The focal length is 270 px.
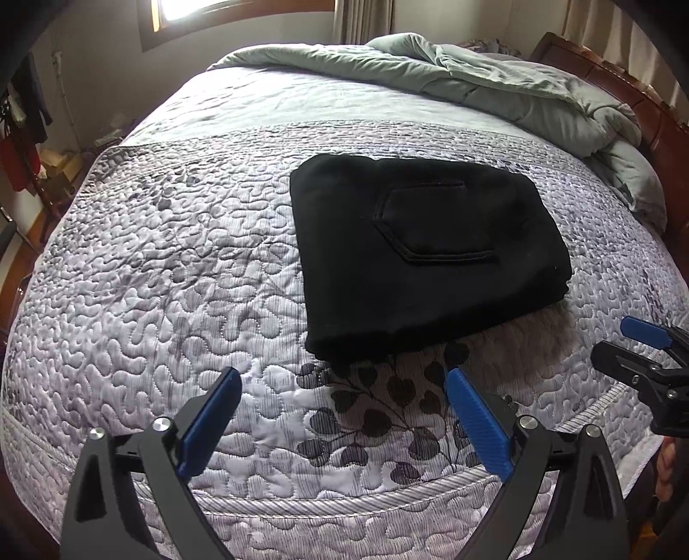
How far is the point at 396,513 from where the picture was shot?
0.142m

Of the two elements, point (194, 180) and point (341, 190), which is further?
point (194, 180)

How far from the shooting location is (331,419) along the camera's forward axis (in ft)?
0.587

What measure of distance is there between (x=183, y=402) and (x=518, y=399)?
289 mm

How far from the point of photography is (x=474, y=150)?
1.454 feet

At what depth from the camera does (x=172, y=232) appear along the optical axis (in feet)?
0.870

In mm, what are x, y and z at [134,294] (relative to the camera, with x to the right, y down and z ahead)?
(-224, 1, 217)

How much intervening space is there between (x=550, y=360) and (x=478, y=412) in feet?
0.682

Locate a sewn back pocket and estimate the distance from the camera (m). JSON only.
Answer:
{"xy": [435, 222], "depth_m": 0.224}

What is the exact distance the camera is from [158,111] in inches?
23.39

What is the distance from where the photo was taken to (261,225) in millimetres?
278

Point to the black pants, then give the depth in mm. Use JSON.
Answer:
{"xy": [426, 254], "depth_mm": 212}

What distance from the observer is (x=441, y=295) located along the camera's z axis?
0.192m

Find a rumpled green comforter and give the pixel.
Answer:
[495, 82]

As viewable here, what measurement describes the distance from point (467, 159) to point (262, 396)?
19.58 inches

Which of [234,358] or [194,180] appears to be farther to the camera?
[194,180]

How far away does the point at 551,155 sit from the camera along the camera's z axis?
474 millimetres

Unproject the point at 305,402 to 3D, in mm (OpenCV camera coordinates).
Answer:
(-29, 81, 183)

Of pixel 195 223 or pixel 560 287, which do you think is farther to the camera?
pixel 195 223

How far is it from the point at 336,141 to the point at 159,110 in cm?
76.6
